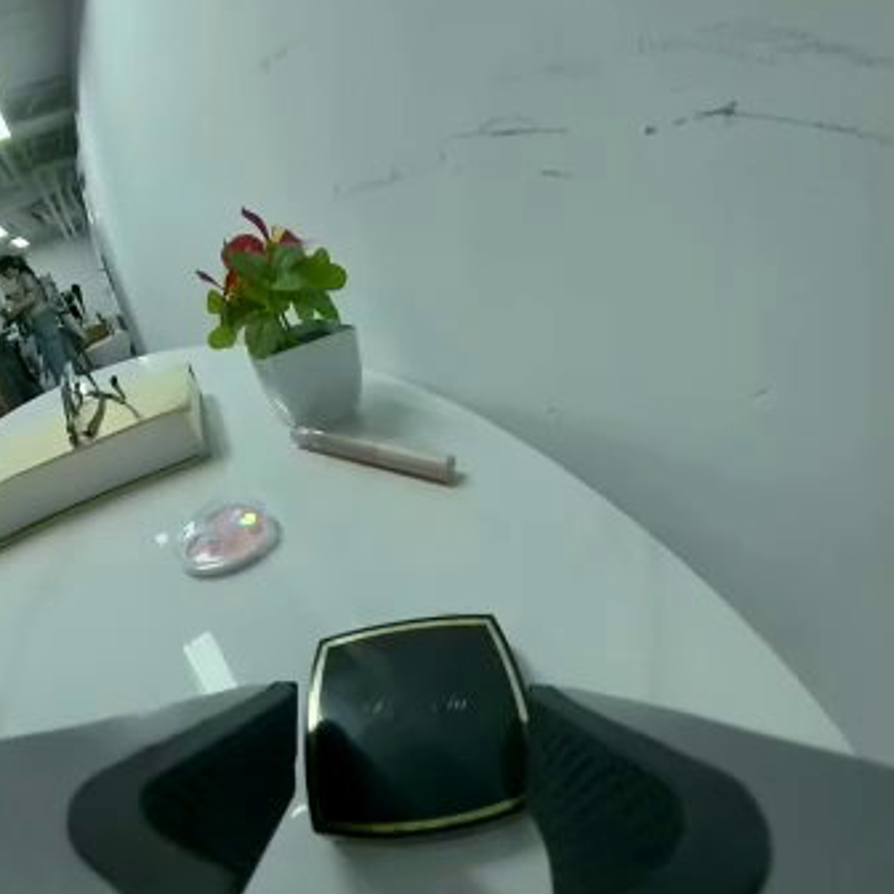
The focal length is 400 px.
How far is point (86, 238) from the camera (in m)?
3.198
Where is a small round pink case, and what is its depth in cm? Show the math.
Position in the image: (227, 538)
Edge pixels: (181, 561), (269, 517)
Apparent span = √((269 − 181)² + (561 − 517)²) = 98 px
Physical span ≈ 5.6 cm
Depth = focal length × physical span / apparent span = 400 × 5.6 / 98 = 22.9 cm
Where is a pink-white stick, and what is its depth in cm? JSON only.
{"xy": [373, 453], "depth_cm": 24.8}
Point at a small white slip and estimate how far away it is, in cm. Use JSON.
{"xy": [203, 663], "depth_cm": 15.2}
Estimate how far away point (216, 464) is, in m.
0.284
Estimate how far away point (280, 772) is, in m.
0.082
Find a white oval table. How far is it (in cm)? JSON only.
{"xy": [663, 573], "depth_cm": 15.6}
